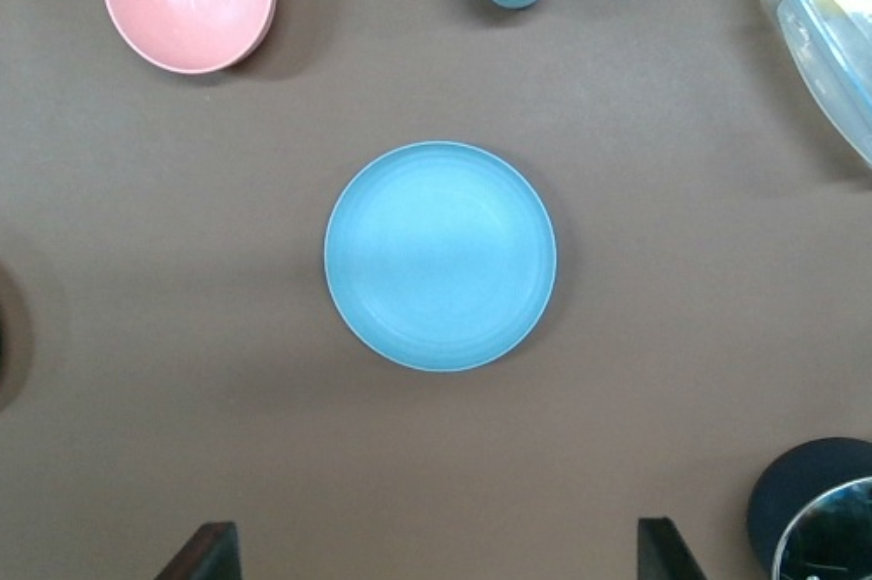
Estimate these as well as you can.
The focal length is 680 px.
How far ahead of the fingertips is the light blue plate seen at column 440, row 258, measured along the gripper's pointing direction? (Unit: centimetres)

44.0cm

Verify: TCP axis passes within 2cm of the light blue plate seen at column 440, row 258.

no

